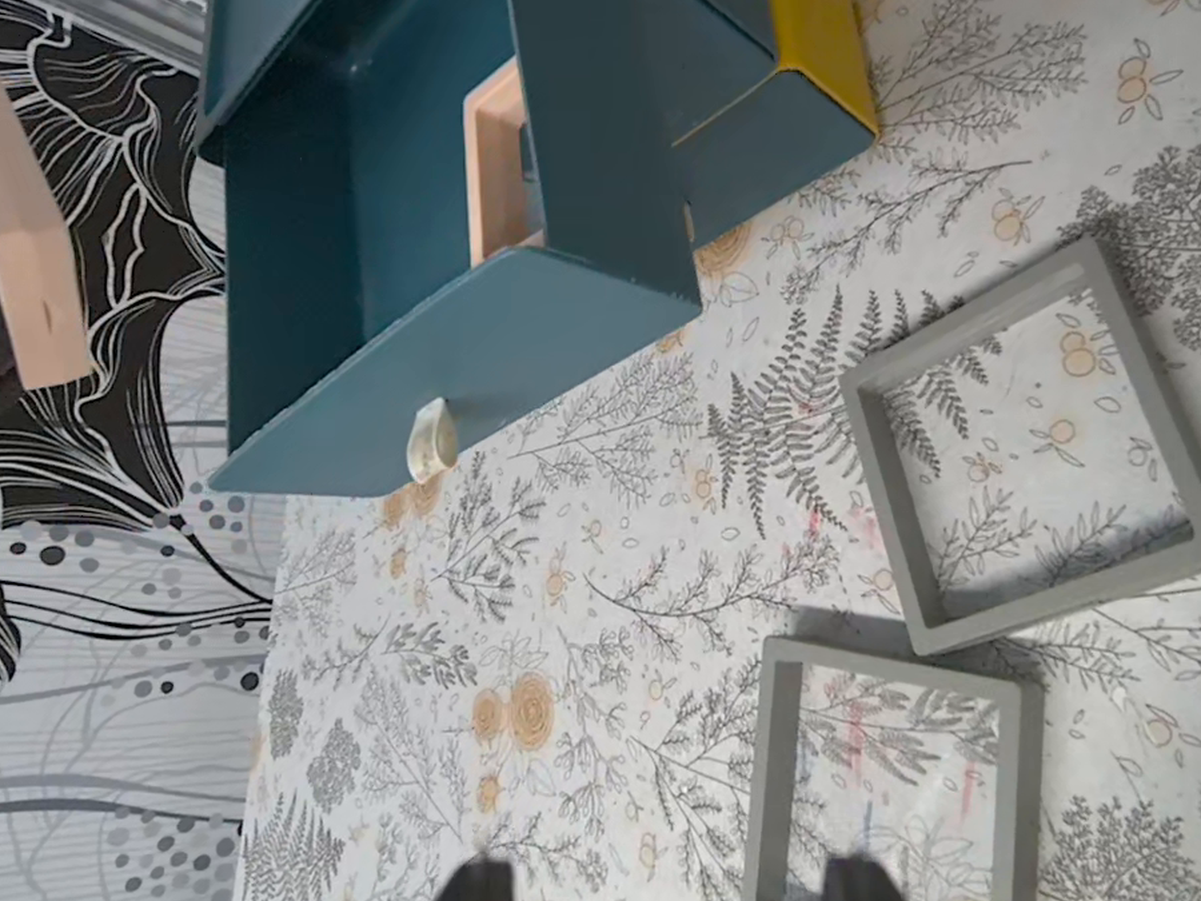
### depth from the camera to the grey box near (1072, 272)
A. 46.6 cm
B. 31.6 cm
B.

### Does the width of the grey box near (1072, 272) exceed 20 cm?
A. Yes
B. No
B.

